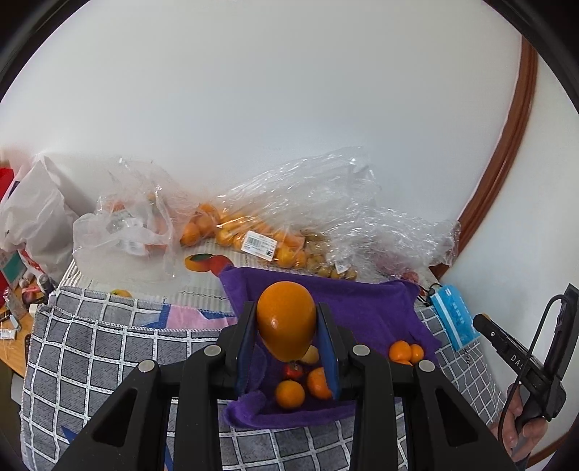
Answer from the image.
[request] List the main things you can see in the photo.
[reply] There are several round fruits, clear plastic bags with orange fruit, a purple cloth or holder, a checked cloth, a blue packet and part of a gripper.
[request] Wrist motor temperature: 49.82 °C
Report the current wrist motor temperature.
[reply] The wrist motor temperature is 49.82 °C.
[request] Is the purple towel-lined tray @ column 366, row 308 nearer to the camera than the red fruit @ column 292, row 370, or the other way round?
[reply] The red fruit
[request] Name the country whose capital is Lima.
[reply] Peru
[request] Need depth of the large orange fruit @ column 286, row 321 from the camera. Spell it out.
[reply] Ten centimetres
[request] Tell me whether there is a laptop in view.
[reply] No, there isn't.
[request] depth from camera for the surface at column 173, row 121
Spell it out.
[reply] Thirty centimetres
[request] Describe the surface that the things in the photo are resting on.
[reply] They are on a surface covered with a dark and light checked cloth, next to a pale wall.
